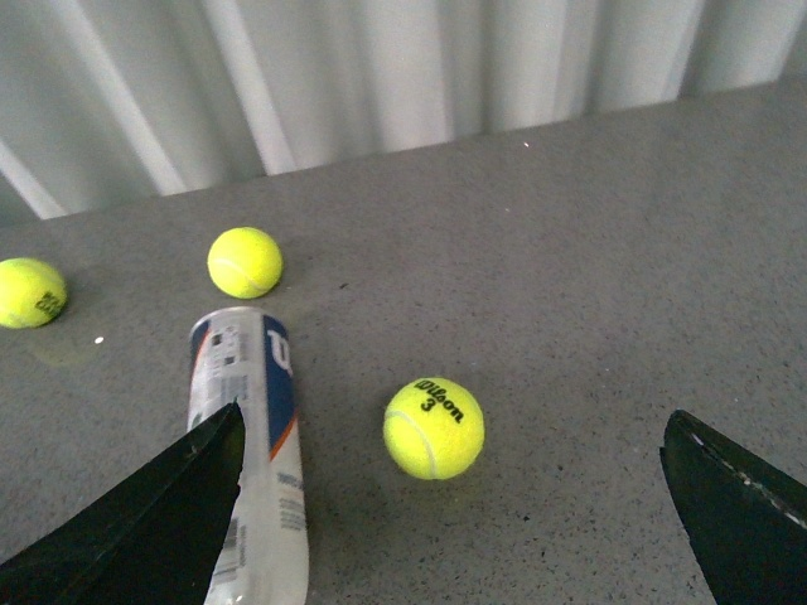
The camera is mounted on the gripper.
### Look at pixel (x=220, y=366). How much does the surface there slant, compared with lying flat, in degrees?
5

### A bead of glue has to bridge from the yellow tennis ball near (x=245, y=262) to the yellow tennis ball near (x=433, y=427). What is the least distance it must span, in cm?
19.3

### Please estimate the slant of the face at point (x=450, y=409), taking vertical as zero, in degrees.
72

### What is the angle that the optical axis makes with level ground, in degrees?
46

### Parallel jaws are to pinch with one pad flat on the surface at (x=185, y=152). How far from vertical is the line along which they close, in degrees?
84

